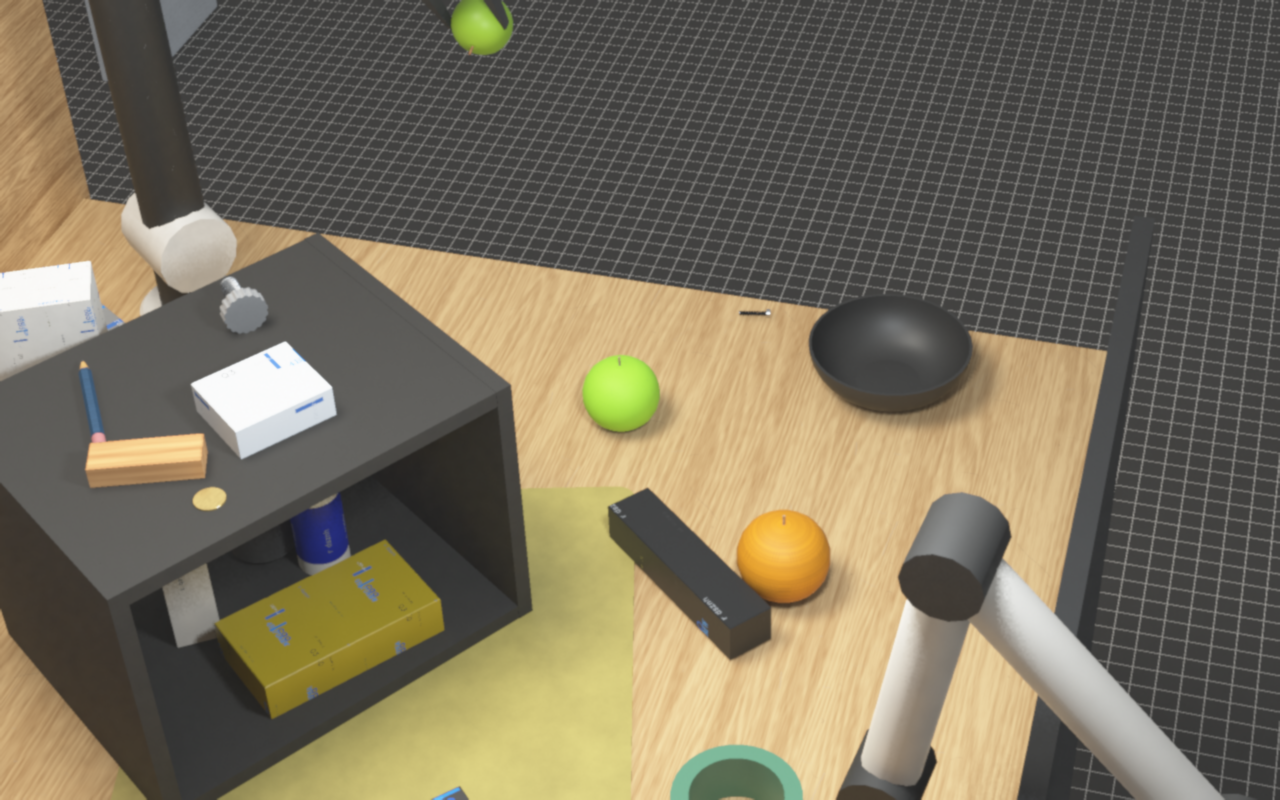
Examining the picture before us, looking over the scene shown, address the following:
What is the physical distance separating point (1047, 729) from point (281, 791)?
2.063 feet

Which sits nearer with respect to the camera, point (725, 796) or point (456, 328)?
point (725, 796)

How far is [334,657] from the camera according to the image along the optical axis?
5.867 ft

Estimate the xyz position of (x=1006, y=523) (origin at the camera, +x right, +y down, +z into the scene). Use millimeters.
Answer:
(240, 81, 1386)

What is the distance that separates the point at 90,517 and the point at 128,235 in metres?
0.604

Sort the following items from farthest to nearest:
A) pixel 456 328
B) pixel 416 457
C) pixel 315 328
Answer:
1. pixel 456 328
2. pixel 416 457
3. pixel 315 328

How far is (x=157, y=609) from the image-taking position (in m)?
1.888

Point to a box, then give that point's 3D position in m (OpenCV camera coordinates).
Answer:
(329,628), at (-0.266, 0.195, 1.807)

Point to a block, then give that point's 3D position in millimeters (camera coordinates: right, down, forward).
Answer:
[146,460], at (-382, 47, 1635)

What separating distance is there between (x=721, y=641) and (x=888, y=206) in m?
2.030

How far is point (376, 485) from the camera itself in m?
2.004

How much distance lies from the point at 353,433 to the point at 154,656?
0.320 m

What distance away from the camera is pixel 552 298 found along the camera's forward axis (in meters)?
2.249

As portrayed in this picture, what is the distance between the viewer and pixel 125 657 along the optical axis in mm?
1589

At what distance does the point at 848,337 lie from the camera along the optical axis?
2.150m

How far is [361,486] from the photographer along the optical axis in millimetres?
2004

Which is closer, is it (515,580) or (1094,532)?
(1094,532)

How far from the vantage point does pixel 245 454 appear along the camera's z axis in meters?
1.663

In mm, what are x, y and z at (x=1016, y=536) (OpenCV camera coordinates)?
(347, 126, 1946)
